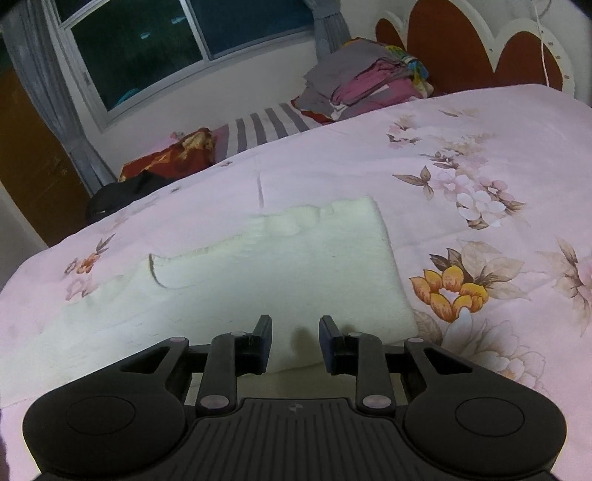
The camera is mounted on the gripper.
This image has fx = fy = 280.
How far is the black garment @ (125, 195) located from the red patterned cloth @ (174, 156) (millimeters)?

335 mm.

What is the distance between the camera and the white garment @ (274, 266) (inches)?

10.4 in.

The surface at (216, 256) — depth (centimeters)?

29.8 cm.

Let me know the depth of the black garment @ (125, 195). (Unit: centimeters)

97.9 cm.

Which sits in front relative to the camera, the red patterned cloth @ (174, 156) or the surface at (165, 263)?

The surface at (165, 263).

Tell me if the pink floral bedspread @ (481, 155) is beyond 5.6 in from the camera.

Yes.

